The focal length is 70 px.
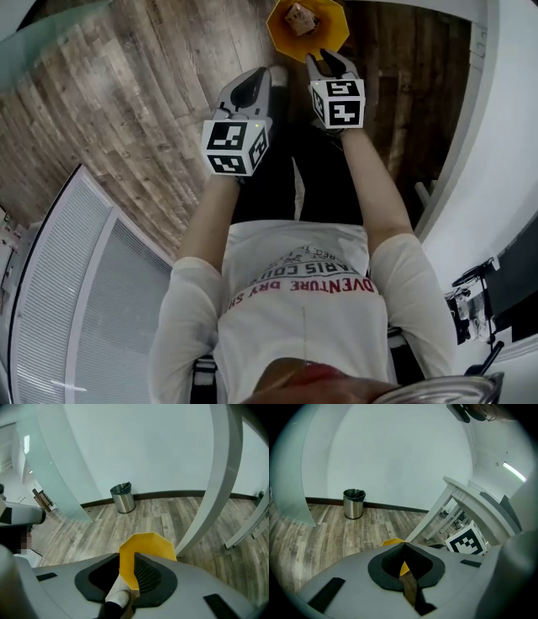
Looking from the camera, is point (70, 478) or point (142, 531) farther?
point (70, 478)

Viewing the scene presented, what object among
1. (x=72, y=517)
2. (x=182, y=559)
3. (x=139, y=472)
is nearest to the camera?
(x=182, y=559)

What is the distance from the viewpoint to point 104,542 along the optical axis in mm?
619

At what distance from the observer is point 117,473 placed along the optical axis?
815mm

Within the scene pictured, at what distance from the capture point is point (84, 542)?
65.0cm

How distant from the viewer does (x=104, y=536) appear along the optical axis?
676mm

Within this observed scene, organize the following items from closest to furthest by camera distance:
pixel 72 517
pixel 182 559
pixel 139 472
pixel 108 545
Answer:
pixel 182 559
pixel 108 545
pixel 139 472
pixel 72 517

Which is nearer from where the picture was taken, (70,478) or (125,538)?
(125,538)

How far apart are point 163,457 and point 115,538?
3.061 ft

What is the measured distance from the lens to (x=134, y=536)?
322 mm

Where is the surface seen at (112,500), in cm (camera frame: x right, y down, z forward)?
(-33.9, -16.6, 108.3)

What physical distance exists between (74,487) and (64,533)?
0.785 metres

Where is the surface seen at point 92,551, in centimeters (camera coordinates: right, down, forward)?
(-38.4, 37.3, 56.8)

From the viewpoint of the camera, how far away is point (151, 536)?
32.3 cm

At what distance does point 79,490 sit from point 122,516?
0.889 meters

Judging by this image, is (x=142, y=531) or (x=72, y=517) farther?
(x=72, y=517)

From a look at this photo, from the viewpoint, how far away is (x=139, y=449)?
62.9 cm

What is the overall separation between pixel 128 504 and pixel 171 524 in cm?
48.9

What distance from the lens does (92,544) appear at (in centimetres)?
62.6

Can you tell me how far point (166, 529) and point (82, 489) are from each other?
127.6cm

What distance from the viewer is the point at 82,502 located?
117.3 cm

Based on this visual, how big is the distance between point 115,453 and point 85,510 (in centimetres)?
104.1

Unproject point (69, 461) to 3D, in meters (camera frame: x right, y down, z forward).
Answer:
(-0.889, -0.725, 0.705)
